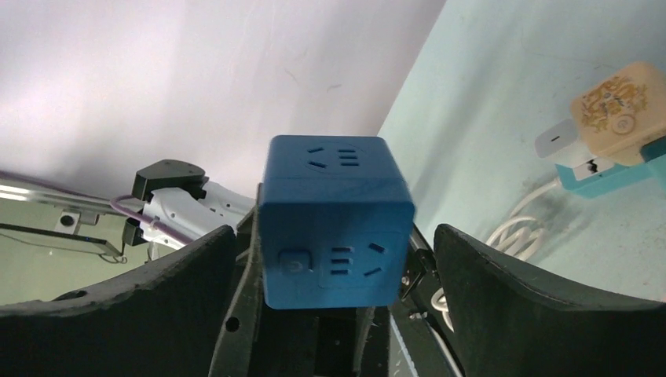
Input: With only the camera's flash as light, would the blue cube socket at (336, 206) receive more flash light than the white plug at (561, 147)?
[A] no
[B] yes
Output: B
Input: To push the blue cube socket toward the white plug, which side of the blue cube socket does my hand go on, left or right, from the camera's view?
[A] left
[B] right
Output: A
Input: From the camera's angle, does the white plug head right if it's pushed away from the blue cube socket?
[A] yes
[B] no
Output: A
Input: If the white plug were picked up and set down right beside the blue cube socket, would it have moved mostly away from the camera or toward the camera?
[A] toward the camera
[B] away from the camera
Output: A
Input: Rotating the picture 90 degrees counterclockwise, which would sit farther right, the blue cube socket or the white plug?
[A] the white plug
[B] the blue cube socket
Output: B
